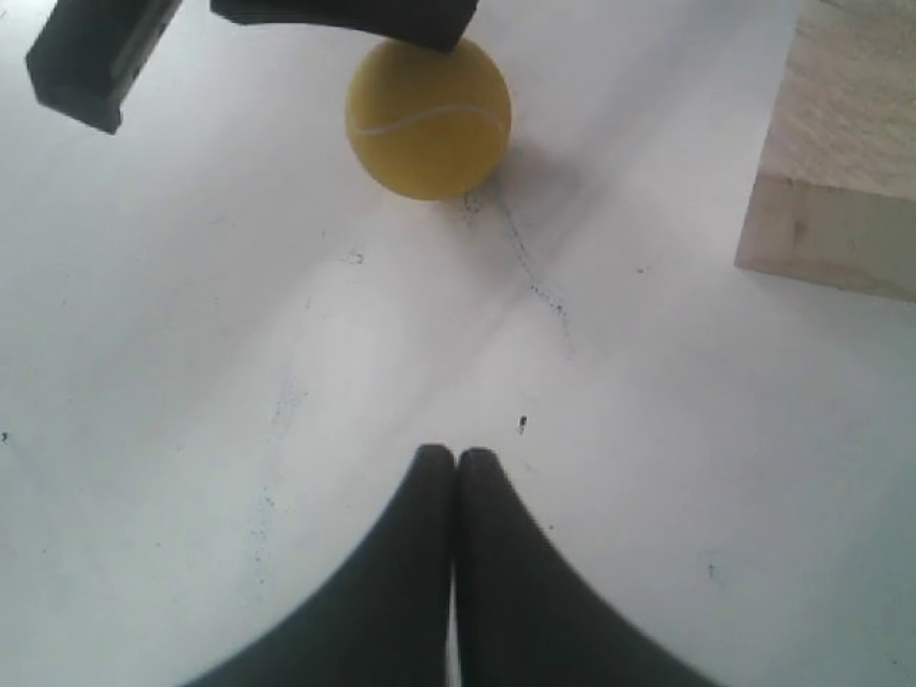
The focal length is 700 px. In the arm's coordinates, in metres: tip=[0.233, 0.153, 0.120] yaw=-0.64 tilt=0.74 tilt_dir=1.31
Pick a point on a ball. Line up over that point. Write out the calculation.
Ball: at (427, 113)
Spot straight below the gripper: (566, 524)
Error right in the image ~ -0.030 m
Error up in the image ~ 0.125 m
Image right, in the arm's axes = (cos(yaw), sin(yaw)) = (cos(-0.64), sin(-0.64)) = (0.802, -0.597)
Image up, in the arm's axes = (-sin(yaw), cos(yaw)) = (0.597, 0.802)
Move = error right * image right + error up * image up = -0.030 * (0.802, -0.597) + 0.125 * (0.597, 0.802) = (0.051, 0.118) m
Target = tip + move = (0.233, 0.153) + (0.051, 0.118) = (0.284, 0.271) m
Distance to move = sqrt(0.051**2 + 0.118**2) = 0.129 m
Lined up to begin with (within 0.02 m)? 0.129 >= 0.02, so no
